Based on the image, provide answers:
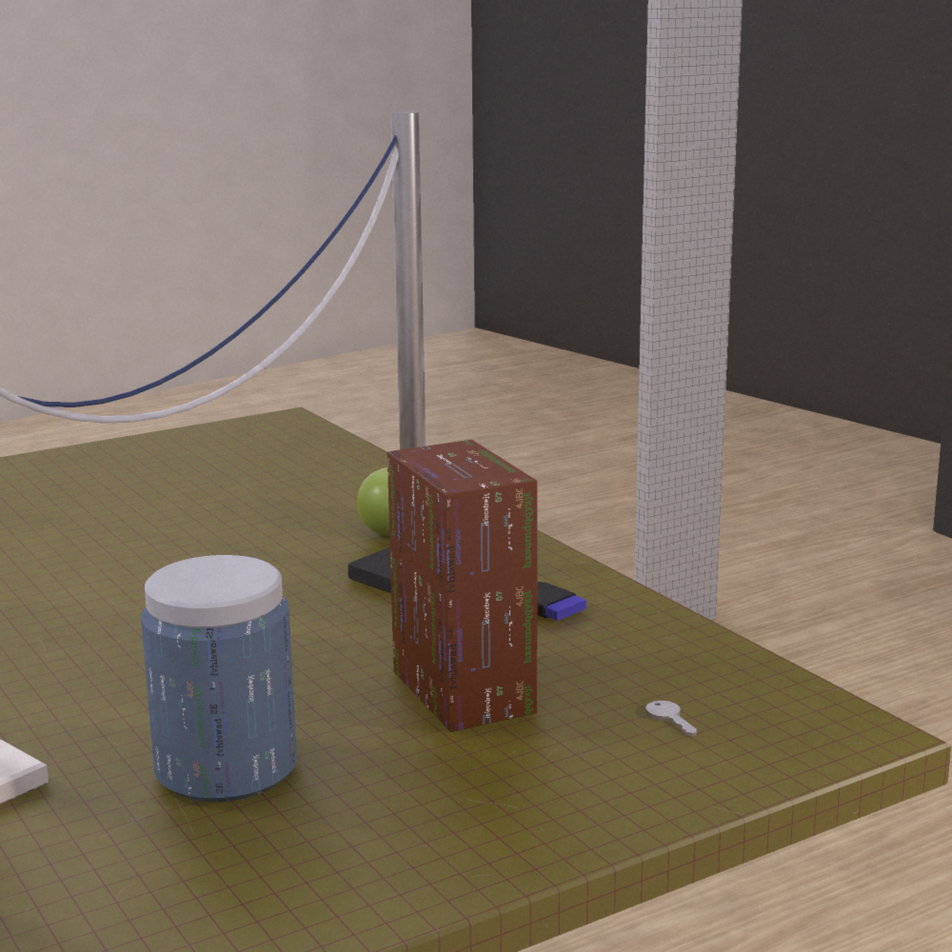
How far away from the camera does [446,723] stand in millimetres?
970

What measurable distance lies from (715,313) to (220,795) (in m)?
1.81

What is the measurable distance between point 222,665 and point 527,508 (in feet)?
0.70

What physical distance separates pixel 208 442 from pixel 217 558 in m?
0.67

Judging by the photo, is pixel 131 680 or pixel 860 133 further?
pixel 860 133

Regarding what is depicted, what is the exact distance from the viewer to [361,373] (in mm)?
4440

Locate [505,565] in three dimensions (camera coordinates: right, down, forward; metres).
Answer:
(0.019, 0.056, 0.947)

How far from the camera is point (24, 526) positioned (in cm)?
133.3

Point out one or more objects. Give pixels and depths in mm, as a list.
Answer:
- box (464, 582): 938 mm
- key (669, 714): 979 mm

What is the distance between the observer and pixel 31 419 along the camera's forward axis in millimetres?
4020

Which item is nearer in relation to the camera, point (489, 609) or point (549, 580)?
point (489, 609)

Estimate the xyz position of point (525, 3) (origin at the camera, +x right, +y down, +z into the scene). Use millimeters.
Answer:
(144, -1388, 4503)

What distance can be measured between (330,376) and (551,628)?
11.003ft

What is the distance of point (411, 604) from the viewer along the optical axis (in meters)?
1.00

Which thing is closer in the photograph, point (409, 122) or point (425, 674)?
point (425, 674)

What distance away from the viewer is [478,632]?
95.3 cm

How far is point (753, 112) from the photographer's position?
395.2 centimetres

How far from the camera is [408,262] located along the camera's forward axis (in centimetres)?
111.9
